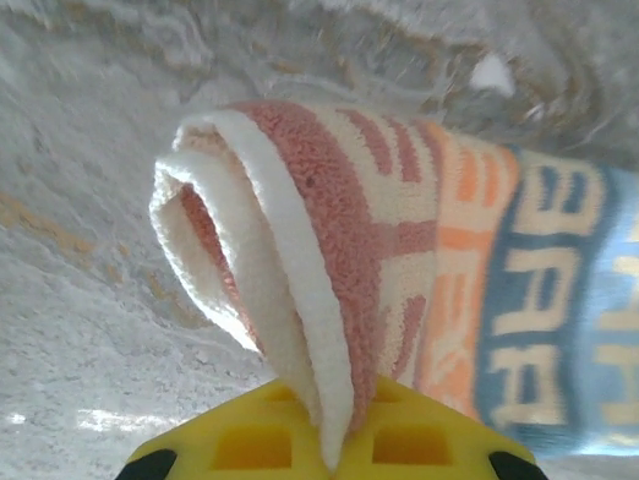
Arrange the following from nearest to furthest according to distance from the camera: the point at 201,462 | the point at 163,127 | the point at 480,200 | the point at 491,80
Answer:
the point at 201,462, the point at 480,200, the point at 163,127, the point at 491,80

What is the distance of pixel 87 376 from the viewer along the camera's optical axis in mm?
187

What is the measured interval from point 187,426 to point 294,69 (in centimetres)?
15.7

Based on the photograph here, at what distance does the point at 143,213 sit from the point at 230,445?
0.134 metres

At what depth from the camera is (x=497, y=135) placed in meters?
0.214

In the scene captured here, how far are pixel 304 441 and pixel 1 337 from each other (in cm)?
16.2

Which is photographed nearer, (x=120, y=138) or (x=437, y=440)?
(x=437, y=440)

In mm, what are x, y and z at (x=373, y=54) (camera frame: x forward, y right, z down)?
(200, 23, -79)

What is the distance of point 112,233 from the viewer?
18.5 centimetres

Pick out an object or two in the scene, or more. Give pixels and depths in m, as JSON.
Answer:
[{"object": "lettered towel", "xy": [562, 294], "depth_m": 0.195}]

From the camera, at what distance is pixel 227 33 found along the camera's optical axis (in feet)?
0.618

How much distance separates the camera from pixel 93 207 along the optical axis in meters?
0.183

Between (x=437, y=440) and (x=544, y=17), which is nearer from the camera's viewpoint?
(x=437, y=440)

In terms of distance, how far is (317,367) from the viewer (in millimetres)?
67

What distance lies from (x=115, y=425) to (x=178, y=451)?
0.478ft

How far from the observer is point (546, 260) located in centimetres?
18.6

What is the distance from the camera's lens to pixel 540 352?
0.642 feet

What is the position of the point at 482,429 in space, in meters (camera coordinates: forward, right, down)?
(0.070, 0.024, 0.027)
